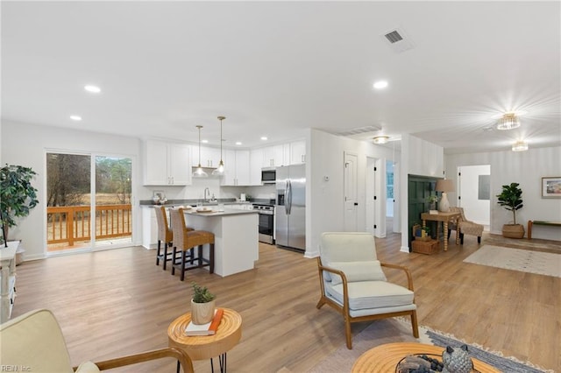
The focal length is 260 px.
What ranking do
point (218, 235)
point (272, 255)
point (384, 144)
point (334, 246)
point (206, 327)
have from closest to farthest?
point (206, 327) < point (334, 246) < point (218, 235) < point (272, 255) < point (384, 144)

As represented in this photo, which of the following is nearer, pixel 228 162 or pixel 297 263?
pixel 297 263

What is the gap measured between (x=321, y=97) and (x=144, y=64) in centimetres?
209

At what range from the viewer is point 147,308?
298 cm

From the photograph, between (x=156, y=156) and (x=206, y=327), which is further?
(x=156, y=156)

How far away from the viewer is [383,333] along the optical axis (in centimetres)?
251

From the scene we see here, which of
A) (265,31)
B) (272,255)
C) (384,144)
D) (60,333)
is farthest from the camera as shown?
(384,144)

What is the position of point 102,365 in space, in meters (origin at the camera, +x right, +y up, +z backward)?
(-0.83, -0.84, -1.23)

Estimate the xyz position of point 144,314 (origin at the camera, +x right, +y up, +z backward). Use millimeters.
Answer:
(-1465, -1380, -2840)

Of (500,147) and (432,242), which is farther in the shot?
(500,147)

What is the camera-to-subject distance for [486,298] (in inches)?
129

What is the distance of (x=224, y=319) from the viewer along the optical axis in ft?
5.88

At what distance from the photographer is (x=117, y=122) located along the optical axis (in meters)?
4.76

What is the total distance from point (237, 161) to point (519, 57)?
20.8 ft

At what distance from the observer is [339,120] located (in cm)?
465

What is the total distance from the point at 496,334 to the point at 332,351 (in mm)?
1603

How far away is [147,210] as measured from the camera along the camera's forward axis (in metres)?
5.93

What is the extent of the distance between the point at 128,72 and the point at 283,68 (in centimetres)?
160

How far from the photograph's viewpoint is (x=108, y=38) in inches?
83.5

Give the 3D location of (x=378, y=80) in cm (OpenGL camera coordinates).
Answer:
(110, 119, -297)

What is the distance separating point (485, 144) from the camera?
709cm

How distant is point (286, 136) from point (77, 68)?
4045 millimetres

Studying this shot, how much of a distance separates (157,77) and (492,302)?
15.2ft
